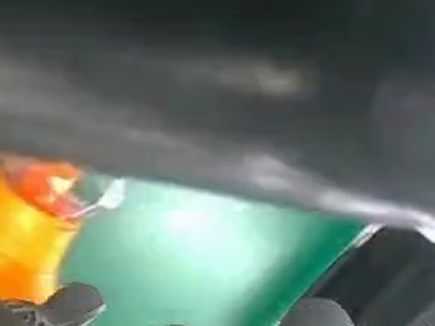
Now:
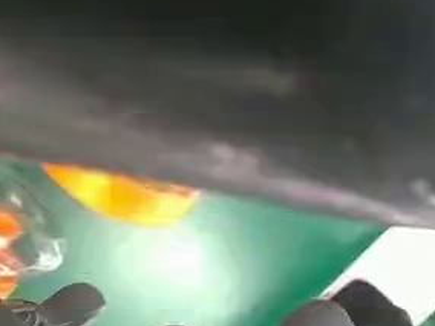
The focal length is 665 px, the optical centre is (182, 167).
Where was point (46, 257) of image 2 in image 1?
[109, 196]
